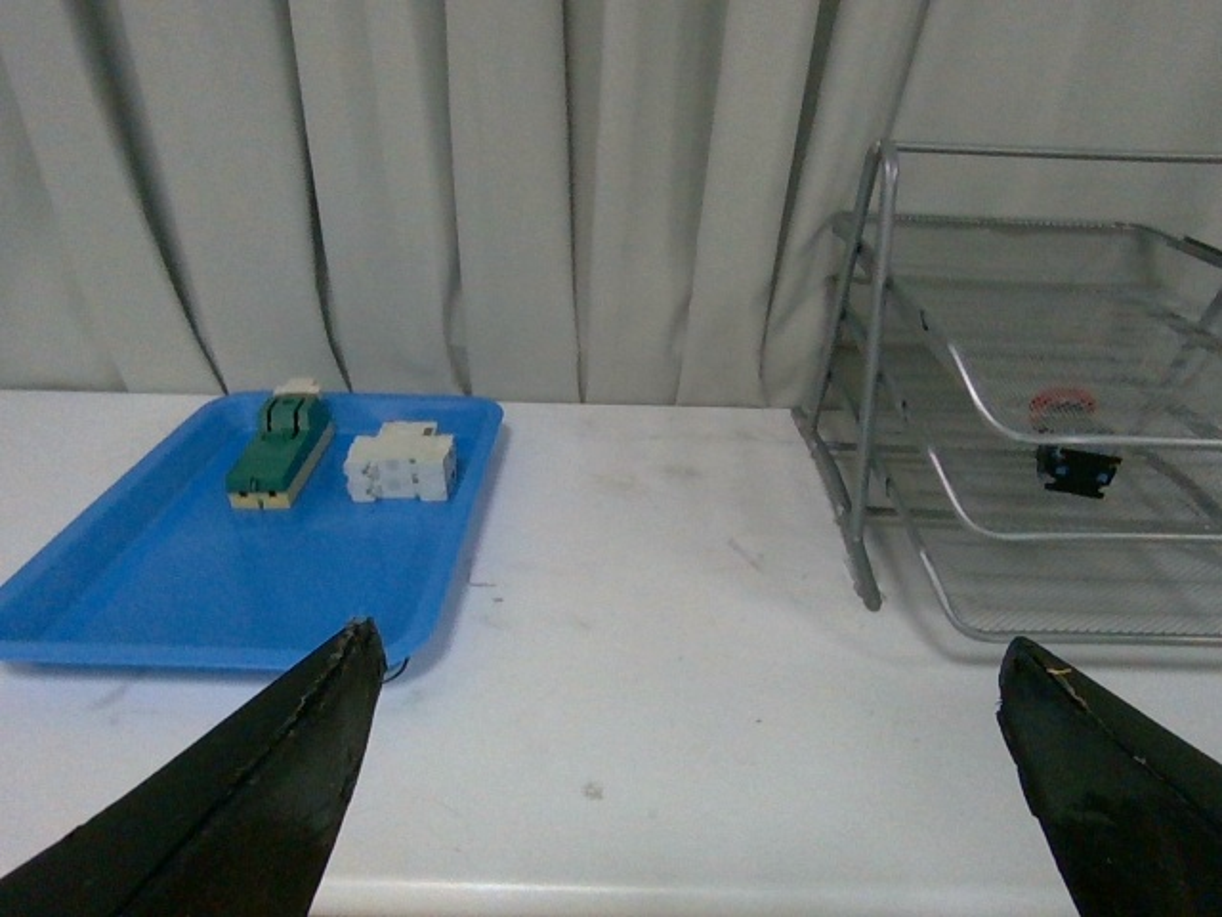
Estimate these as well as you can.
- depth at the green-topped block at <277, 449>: 23.3 in
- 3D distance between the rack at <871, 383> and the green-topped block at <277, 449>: 17.4 in
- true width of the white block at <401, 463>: 3.2 in
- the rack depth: 19.4 in
